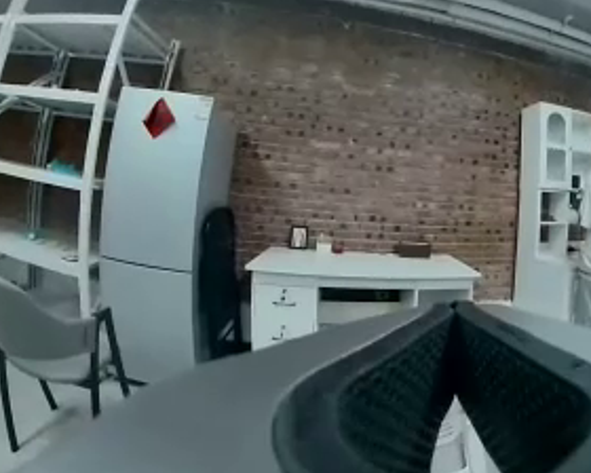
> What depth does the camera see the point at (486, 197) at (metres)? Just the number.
2.00
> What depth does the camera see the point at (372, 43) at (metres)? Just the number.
1.94
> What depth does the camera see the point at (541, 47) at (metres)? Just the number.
1.69
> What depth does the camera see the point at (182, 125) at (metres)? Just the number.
1.56
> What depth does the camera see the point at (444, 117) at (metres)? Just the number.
1.95
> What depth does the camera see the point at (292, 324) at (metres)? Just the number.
1.70
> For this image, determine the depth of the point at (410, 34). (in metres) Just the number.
1.90
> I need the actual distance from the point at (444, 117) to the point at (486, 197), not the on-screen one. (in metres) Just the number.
0.68
